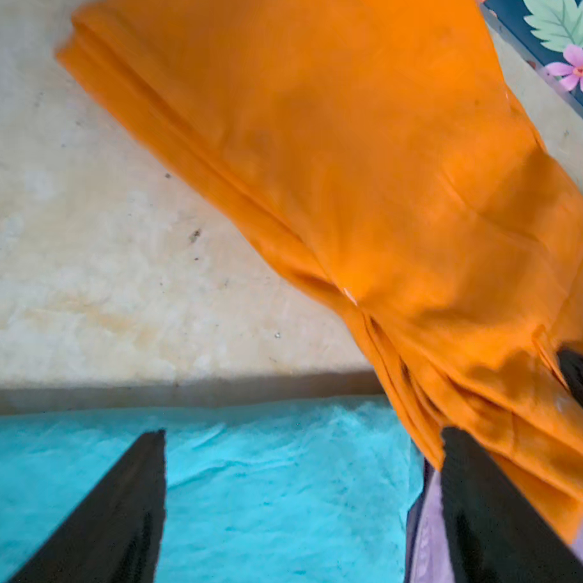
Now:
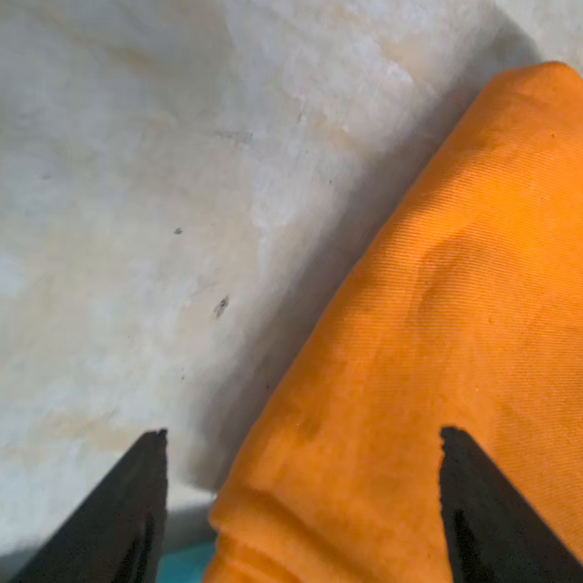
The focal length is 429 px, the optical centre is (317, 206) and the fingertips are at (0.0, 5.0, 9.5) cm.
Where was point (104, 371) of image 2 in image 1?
[103, 267]
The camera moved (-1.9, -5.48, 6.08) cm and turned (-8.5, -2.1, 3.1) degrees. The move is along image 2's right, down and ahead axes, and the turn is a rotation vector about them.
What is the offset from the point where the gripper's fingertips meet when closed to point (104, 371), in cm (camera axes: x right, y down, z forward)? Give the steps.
Same point in image 1: (103, 267)
Lens distortion: small
Corrected for the turn = (103, 267) rotated by (8.5, 2.1, -3.1) degrees = (126, 213)
Parallax in y = 213 - 371 = -158 px
Pixels from centre = 213 - 206 = 7 px
Depth = (focal length * move down - pixels from centre * move ahead) / parallax = (429 * (-5.48) - 7 * 6.08) / (-158) = (-2350.92 - 42.56) / (-158) = -2393.48 / (-158) = 15.1 cm
Right of the camera: about -7.5 cm
Down from the camera: about 5.4 cm
From the fingertips = (right, down, depth) - fingertips = (-7.5, 5.4, 15.1) - (0.0, 5.0, 9.5) = (-7.5, 0.4, 5.6) cm
Would the fingertips close on that exact spot? no
